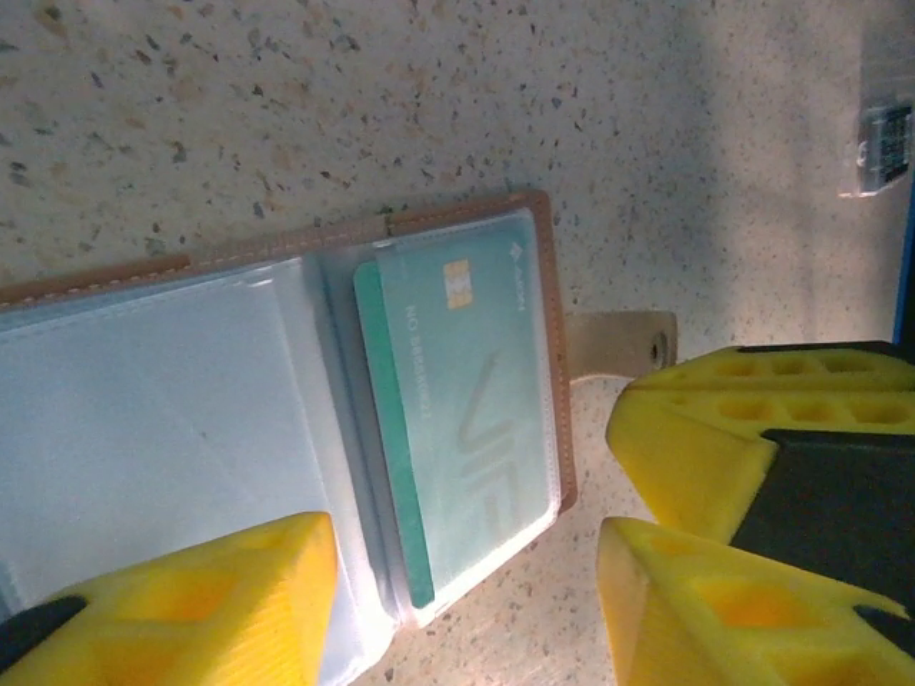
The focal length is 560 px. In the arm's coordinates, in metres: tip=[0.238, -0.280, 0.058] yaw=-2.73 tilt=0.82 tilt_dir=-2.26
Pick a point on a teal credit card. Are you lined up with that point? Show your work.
Teal credit card: at (475, 482)
Spot straight below the gripper: (345, 483)
Gap right in the picture ≈ 0.039 m
Gap up in the picture ≈ -0.009 m
Picture right, in the arm's axes = (cos(yaw), sin(yaw)) = (cos(-2.73), sin(-2.73)) = (-0.916, -0.400)
Picture up, in the arm's axes = (-sin(yaw), cos(yaw)) = (0.400, -0.916)
Move = gap right × picture right + gap up × picture up = 0.039 × (-0.916, -0.400) + (-0.009) × (0.400, -0.916) = (-0.039, -0.007) m
New position = tip + move = (0.238, -0.280) + (-0.039, -0.007) = (0.199, -0.287) m
Length of the move = √((-0.039)² + (-0.007)²) = 0.040 m
Lined up (within 0.02 m)? 0.040 ≥ 0.02, so no
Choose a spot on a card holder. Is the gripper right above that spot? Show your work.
Card holder: at (192, 399)
Spot straight below the gripper: (345, 483)
Gap right in the picture ≈ -0.030 m
Gap up in the picture ≈ 0.023 m
Picture right, in the arm's axes = (cos(yaw), sin(yaw)) = (cos(-2.73), sin(-2.73)) = (-0.916, -0.400)
Picture up, in the arm's axes = (-sin(yaw), cos(yaw)) = (0.400, -0.916)
Move = gap right × picture right + gap up × picture up = -0.030 × (-0.916, -0.400) + 0.023 × (0.400, -0.916) = (0.037, -0.009) m
New position = tip + move = (0.238, -0.280) + (0.037, -0.009) = (0.275, -0.289) m
Length of the move = √(0.037² + (-0.009)²) = 0.038 m
Lined up (within 0.02 m)? 0.038 ≥ 0.02, so no
